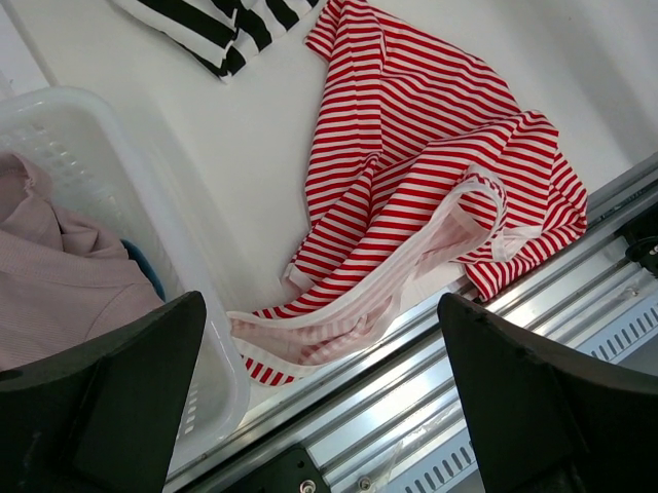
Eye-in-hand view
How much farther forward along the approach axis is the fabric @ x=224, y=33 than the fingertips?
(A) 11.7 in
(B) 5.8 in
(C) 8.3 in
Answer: (A)
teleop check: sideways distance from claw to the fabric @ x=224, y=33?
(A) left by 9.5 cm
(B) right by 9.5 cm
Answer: (A)
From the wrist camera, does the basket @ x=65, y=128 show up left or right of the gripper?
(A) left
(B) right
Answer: (A)
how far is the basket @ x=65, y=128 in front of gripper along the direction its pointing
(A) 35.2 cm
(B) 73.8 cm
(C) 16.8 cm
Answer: (C)
